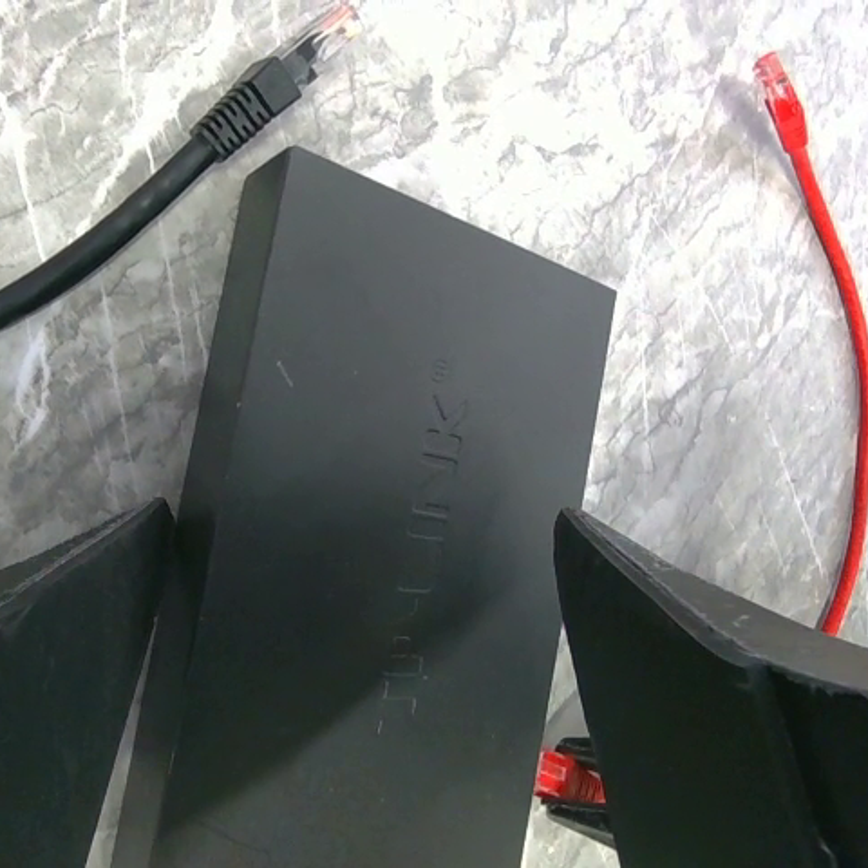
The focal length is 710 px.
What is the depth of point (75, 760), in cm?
10.8
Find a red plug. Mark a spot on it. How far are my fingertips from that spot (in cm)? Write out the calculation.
Where the fingertips would meet: at (358, 522), depth: about 14.9 cm
Red plug: at (783, 107), depth: about 26.4 cm
Forward = object depth - fingertip depth = 26.4 - 14.9 = 11.5 cm
Right of the fingertips: about 15.6 cm
Down from the fingertips: about -14.3 cm
Total distance = sqrt(forward^2 + right^2 + down^2) = sqrt(11.5^2 + 15.6^2 + (-14.3)^2) = 24.1 cm
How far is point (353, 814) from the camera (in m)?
0.155
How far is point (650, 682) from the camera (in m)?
0.094
